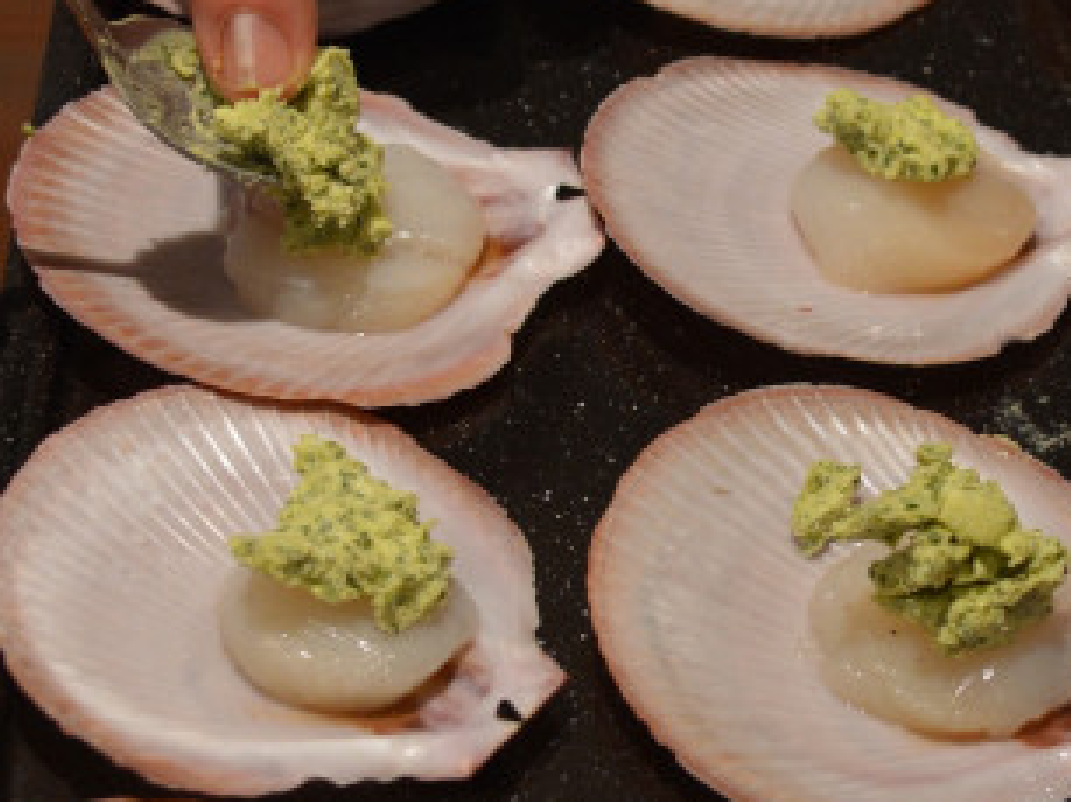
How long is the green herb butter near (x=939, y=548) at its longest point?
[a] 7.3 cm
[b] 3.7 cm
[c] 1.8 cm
[b] 3.7 cm

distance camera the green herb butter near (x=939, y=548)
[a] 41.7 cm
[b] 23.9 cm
[a] 41.7 cm

